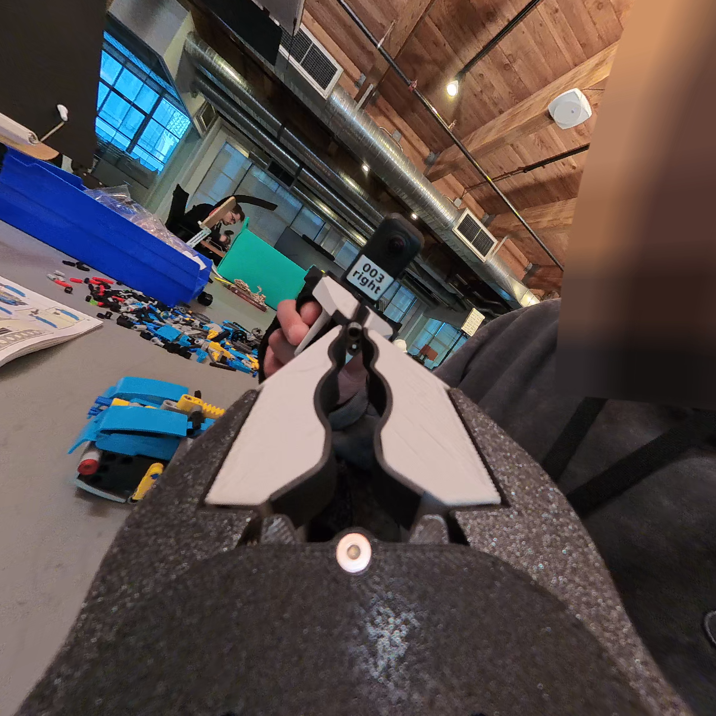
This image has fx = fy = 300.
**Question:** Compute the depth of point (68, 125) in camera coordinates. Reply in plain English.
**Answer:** 42.2 centimeters from the camera.

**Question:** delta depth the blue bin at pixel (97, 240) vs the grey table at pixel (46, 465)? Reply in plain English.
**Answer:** By about 31.4 centimeters.

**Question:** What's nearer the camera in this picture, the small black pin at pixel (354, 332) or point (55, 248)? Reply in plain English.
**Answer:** The small black pin at pixel (354, 332) is nearer the lens.

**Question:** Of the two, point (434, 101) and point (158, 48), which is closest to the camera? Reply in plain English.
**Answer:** It's point (434, 101).

